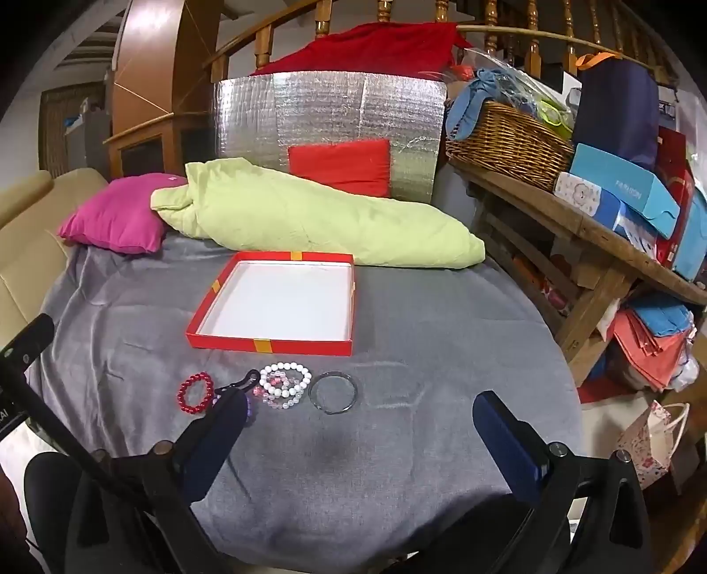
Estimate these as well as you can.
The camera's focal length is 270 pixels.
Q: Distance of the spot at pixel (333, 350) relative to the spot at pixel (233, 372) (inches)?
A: 5.8 in
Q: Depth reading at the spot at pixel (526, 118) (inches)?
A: 19.3 in
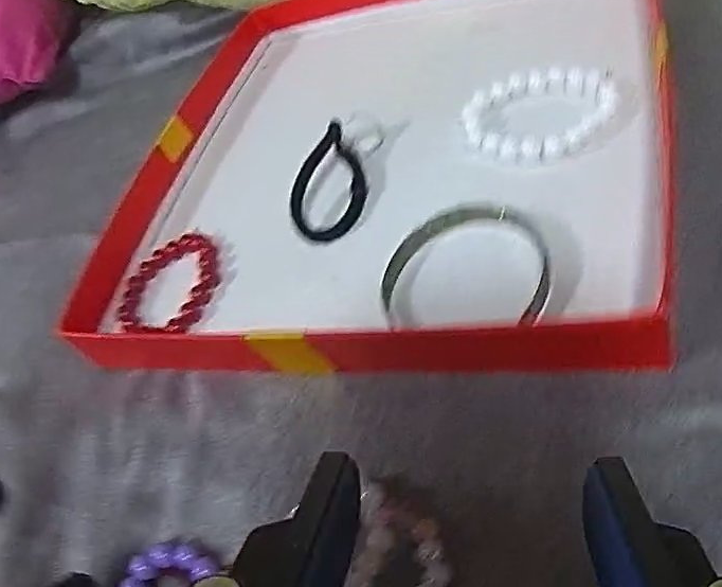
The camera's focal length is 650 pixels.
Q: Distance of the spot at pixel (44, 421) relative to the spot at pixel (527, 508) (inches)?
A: 9.5 in
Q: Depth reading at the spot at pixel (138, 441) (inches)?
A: 10.4 in
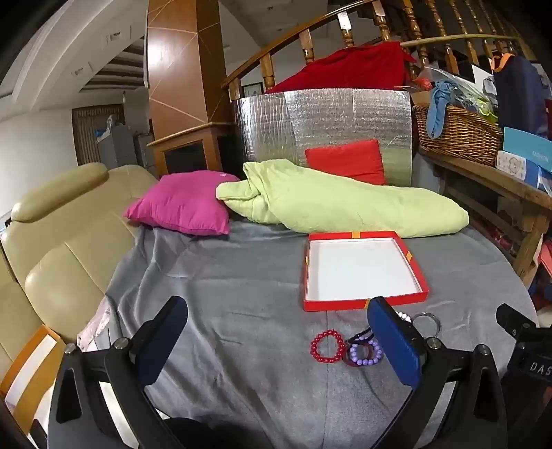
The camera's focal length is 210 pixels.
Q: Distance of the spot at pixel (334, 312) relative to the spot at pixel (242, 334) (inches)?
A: 7.3 in
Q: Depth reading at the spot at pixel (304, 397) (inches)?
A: 9.8 in
